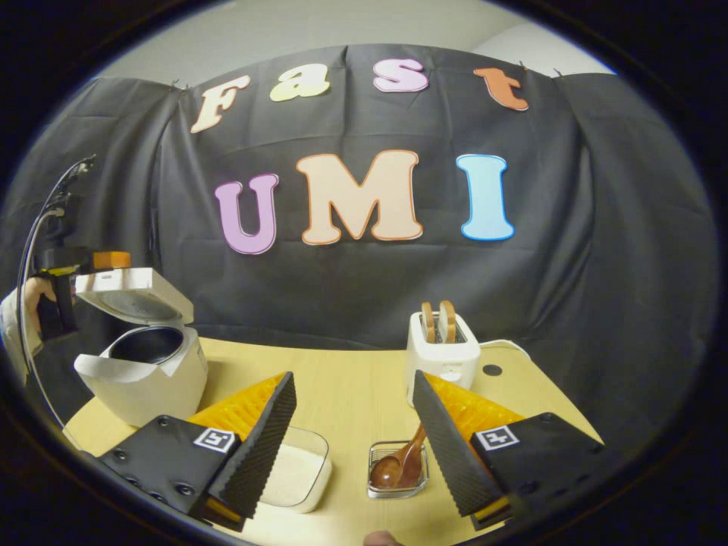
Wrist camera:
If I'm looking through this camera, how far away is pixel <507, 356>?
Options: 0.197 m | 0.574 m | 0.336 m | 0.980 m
0.574 m
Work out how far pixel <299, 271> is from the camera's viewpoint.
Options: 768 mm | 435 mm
768 mm
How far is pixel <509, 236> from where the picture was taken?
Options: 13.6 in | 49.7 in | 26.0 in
26.0 in
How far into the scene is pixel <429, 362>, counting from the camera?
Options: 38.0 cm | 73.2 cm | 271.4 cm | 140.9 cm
38.0 cm
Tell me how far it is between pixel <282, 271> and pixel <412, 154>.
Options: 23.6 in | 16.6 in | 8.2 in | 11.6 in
23.6 in
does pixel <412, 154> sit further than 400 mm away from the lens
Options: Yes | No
Yes
